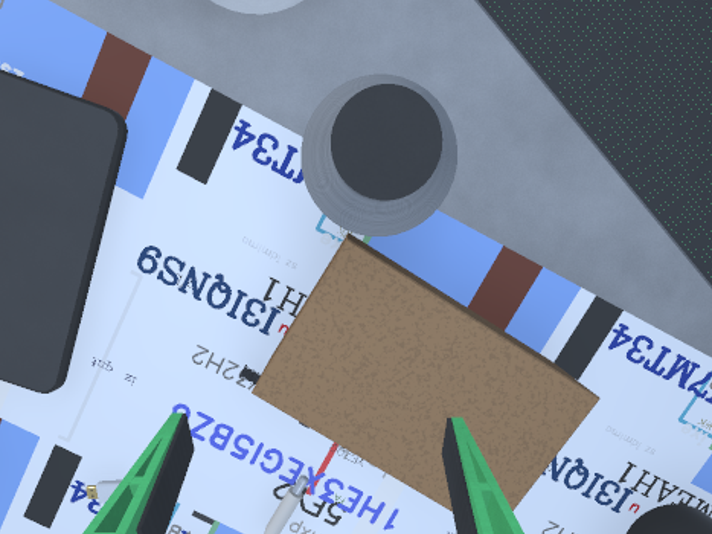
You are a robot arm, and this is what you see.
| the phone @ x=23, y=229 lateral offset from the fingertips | Left by 16 cm |
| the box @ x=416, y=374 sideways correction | Right by 4 cm |
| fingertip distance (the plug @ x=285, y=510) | 15 cm |
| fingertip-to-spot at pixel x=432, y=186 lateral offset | Right by 4 cm |
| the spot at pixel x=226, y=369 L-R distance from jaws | Left by 6 cm |
